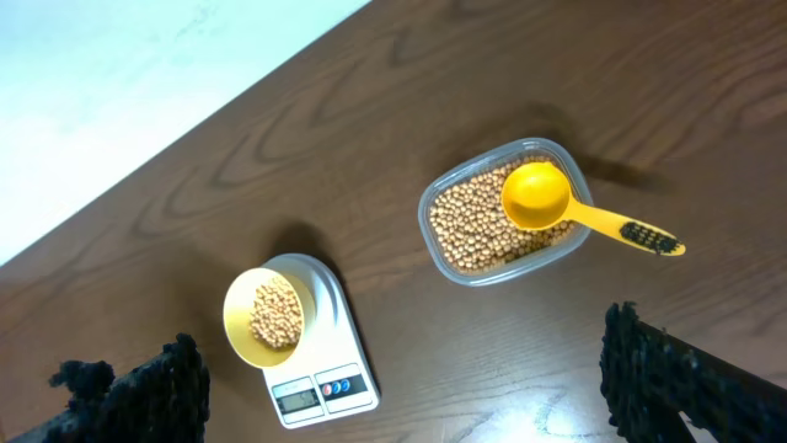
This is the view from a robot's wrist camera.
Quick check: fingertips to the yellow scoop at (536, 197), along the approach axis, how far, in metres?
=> 0.296 metres
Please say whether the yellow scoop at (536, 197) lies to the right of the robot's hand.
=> yes
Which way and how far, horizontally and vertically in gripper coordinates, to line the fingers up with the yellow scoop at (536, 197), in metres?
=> right: 0.143 metres, down: 0.072 metres
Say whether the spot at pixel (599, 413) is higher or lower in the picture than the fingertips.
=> lower
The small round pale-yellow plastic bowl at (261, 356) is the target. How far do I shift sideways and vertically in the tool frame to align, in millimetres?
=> left: 160 millimetres, down: 284 millimetres
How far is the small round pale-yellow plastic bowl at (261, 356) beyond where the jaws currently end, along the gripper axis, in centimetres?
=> 30.2 centimetres
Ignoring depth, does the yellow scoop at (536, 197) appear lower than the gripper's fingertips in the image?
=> no
